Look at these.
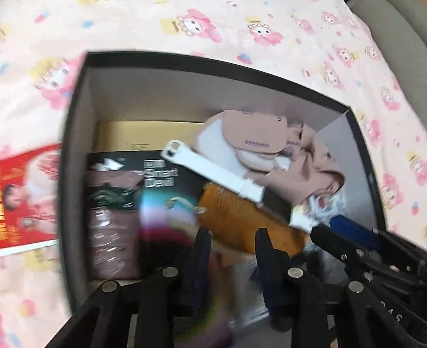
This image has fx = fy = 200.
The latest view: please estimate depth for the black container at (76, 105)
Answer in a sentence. The range from the camera to the black container at (76, 105) is 120 millimeters.
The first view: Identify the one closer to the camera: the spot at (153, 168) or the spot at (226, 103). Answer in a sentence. When the spot at (153, 168) and the spot at (226, 103) are compared by distance to the camera, the closer is the spot at (153, 168).
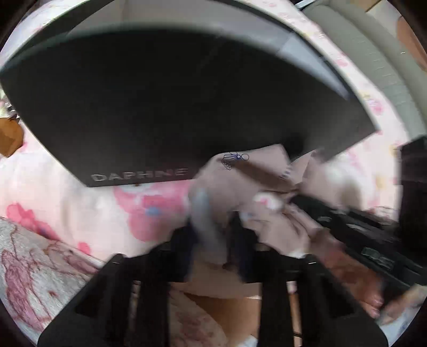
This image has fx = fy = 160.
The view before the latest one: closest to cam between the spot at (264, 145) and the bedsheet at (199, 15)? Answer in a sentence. Of the spot at (264, 145) and the bedsheet at (199, 15), the one in front from the camera's view is the spot at (264, 145).
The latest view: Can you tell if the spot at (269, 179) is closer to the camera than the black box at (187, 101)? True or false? false
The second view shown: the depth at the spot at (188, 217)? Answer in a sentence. Seen from the camera, the spot at (188, 217) lies at a depth of 121 millimeters.
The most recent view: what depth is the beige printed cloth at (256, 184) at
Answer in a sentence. From the lens, the beige printed cloth at (256, 184) is about 126 millimeters away.
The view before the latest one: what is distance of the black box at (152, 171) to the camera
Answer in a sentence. The black box at (152, 171) appears at a camera distance of 170 millimeters.
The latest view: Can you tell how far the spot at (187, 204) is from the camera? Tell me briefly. The spot at (187, 204) is at a depth of 127 millimeters.
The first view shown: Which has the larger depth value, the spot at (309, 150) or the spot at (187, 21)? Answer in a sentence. Out of the spot at (309, 150) and the spot at (187, 21), the one further from the camera is the spot at (187, 21).
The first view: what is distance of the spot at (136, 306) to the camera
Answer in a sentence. Seen from the camera, the spot at (136, 306) lies at a depth of 67 millimeters.
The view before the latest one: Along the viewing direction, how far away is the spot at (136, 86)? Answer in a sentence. In camera coordinates, the spot at (136, 86) has a depth of 154 millimeters.
